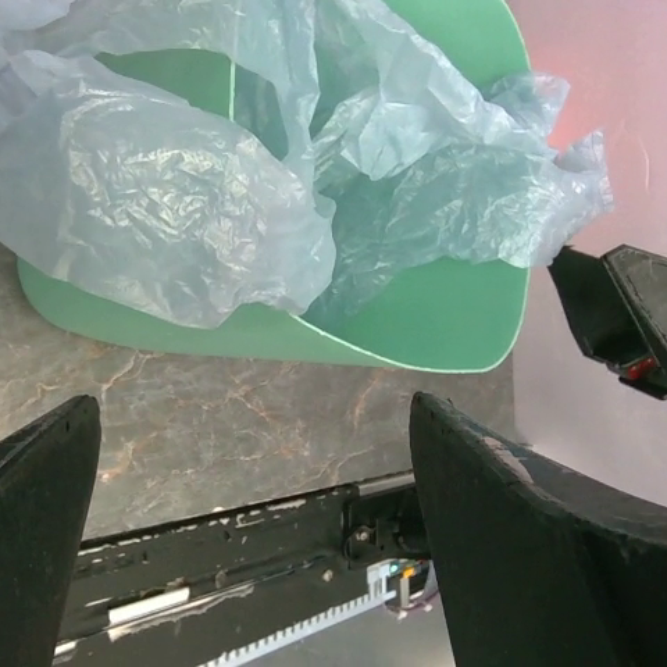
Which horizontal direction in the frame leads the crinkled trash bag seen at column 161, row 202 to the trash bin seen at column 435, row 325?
Right
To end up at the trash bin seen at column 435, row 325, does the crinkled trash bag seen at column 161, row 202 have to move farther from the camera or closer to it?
Farther
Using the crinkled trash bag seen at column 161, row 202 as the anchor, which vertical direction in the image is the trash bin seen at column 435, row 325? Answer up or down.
Down
